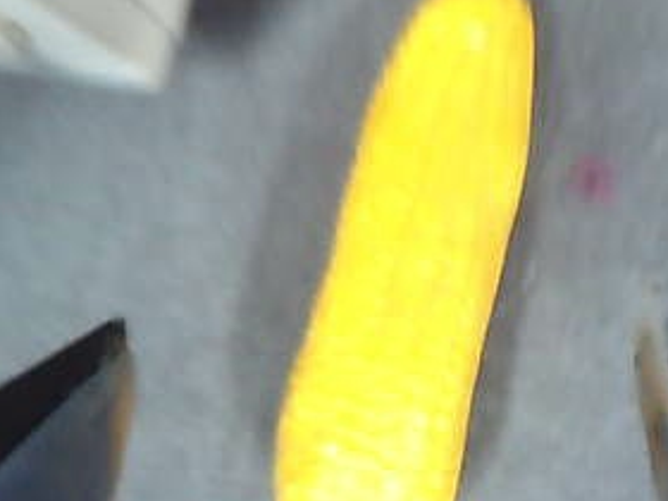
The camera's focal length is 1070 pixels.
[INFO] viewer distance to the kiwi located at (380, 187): Not in view.
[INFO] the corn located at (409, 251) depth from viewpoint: 22.6 centimetres.
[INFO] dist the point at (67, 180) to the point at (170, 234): 3.0 centimetres.
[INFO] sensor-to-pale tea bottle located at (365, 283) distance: Not visible.
